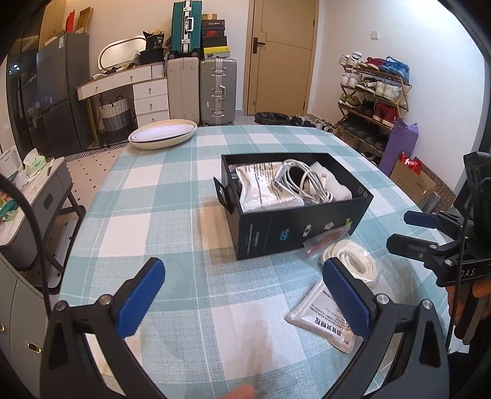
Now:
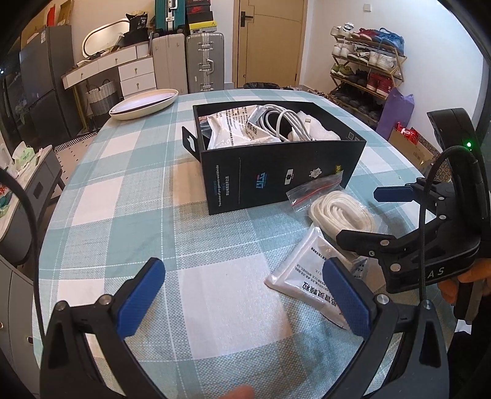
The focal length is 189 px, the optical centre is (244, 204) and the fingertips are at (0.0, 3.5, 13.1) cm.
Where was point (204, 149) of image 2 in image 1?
[240, 208]
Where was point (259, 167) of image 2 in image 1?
[284, 224]
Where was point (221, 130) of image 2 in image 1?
[250, 186]
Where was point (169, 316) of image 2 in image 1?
[205, 346]
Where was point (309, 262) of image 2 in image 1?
[321, 302]
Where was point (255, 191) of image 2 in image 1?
[278, 242]
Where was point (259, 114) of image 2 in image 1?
[284, 171]
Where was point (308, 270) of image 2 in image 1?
[319, 308]
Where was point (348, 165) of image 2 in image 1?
[356, 216]
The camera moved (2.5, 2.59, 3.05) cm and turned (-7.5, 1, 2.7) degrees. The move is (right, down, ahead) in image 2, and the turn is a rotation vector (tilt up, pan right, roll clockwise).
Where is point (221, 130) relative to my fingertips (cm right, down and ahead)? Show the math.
Same point in image 1: (250, 186)
Lens distortion: too large to triangulate
Estimated depth ≈ 17.8 cm
Right of the camera ≈ -2.3 cm
Down from the camera ≈ -7.3 cm
From the fingertips = (right, down, depth) - fingertips = (-2.3, -7.3, 17.8) - (0.0, 3.5, 13.1) = (-2.3, -10.8, 4.7) cm
If I closed now, would that point be between the fingertips? no
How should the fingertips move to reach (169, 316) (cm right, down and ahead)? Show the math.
Same point in image 1: (205, 346)
Lens distortion: too large to triangulate
Estimated depth ≈ 11.8 cm
Right of the camera ≈ -5.8 cm
Down from the camera ≈ 8.7 cm
From the fingertips = (right, down, depth) - fingertips = (-5.8, 8.7, 11.8) - (0.0, 3.5, 13.1) = (-5.8, 5.2, -1.3) cm
If I closed now, would that point be between the fingertips? no
